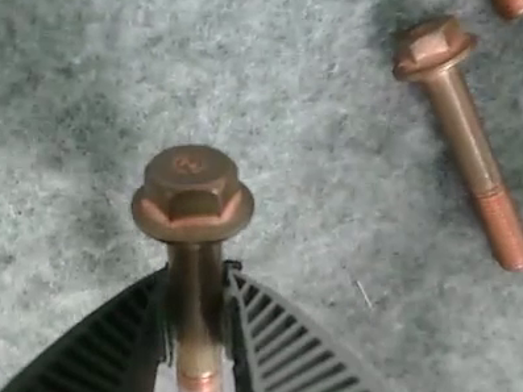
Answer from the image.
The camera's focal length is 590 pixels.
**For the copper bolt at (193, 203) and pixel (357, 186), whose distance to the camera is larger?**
Pixel (357, 186) is further.

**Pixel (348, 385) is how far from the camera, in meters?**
Looks like 0.093 meters.

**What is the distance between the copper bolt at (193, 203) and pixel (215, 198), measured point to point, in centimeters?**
approx 0.4 centimeters

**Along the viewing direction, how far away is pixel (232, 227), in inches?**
The camera is 4.3 inches from pixel (232, 227).

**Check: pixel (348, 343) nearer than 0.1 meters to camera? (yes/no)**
no

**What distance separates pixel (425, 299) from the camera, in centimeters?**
Close to 17.8 centimeters.

